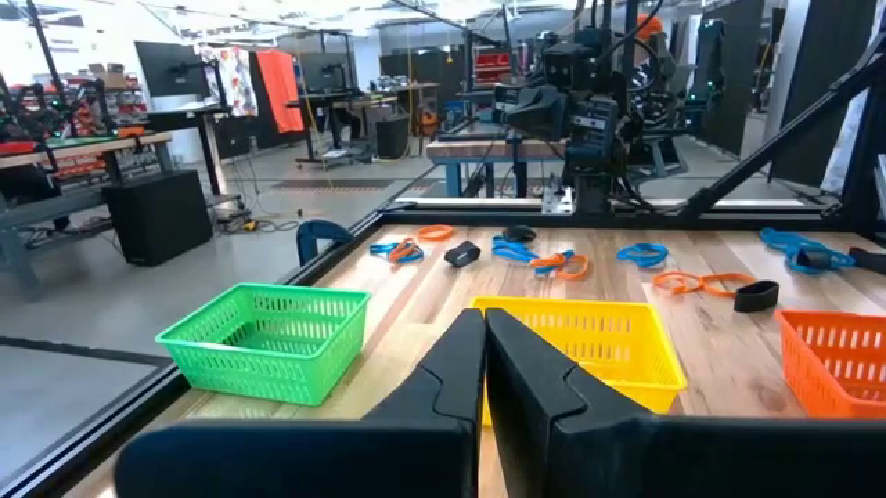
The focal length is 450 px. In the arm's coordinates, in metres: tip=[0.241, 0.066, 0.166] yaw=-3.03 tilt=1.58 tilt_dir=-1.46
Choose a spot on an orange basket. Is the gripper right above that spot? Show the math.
Orange basket: at (832, 340)
Spot straight below the gripper: below the picture
Gap right in the picture ≈ 0.260 m
Gap up in the picture ≈ 0.187 m
Picture right, in the arm's axes = (cos(yaw), sin(yaw)) = (cos(-3.03), sin(-3.03)) = (-0.994, -0.111)
Picture up, in the arm's axes = (-sin(yaw), cos(yaw)) = (0.111, -0.994)
Move = gap right · picture right + gap up · picture up = 0.260 · (-0.994, -0.111) + 0.187 · (0.111, -0.994) = (-0.238, -0.215) m
Target = tip + move = (0.241, 0.066) + (-0.238, -0.215) = (0.003, -0.149) m
Length of the move = √((-0.238)² + (-0.215)²) = 0.321 m
Lined up (within 0.02 m)? 0.321 ≥ 0.02, so no
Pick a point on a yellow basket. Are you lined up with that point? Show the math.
Yellow basket: at (607, 332)
Spot straight below the gripper: below the picture
Gap right in the picture ≈ 0.113 m
Gap up in the picture ≈ 0.238 m
Picture right, in the arm's axes = (cos(yaw), sin(yaw)) = (cos(-3.03), sin(-3.03)) = (-0.994, -0.111)
Picture up, in the arm's axes = (-sin(yaw), cos(yaw)) = (0.111, -0.994)
Move = gap right · picture right + gap up · picture up = 0.113 · (-0.994, -0.111) + 0.238 · (0.111, -0.994) = (-0.086, -0.249) m
Target = tip + move = (0.241, 0.066) + (-0.086, -0.249) = (0.155, -0.183) m
Length of the move = √((-0.086)² + (-0.249)²) = 0.263 m
Lined up (within 0.02 m)? 0.263 ≥ 0.02, so no
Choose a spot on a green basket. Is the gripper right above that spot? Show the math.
Green basket: at (274, 340)
Spot straight below the gripper: below the picture
Gap right in the picture ≈ -0.200 m
Gap up in the picture ≈ 0.302 m
Picture right, in the arm's axes = (cos(yaw), sin(yaw)) = (cos(-3.03), sin(-3.03)) = (-0.994, -0.111)
Picture up, in the arm's axes = (-sin(yaw), cos(yaw)) = (0.111, -0.994)
Move = gap right · picture right + gap up · picture up = -0.200 · (-0.994, -0.111) + 0.302 · (0.111, -0.994) = (0.232, -0.278) m
Target = tip + move = (0.241, 0.066) + (0.232, -0.278) = (0.473, -0.212) m
Length of the move = √(0.232² + (-0.278)²) = 0.362 m
Lined up (within 0.02 m)? 0.362 ≥ 0.02, so no
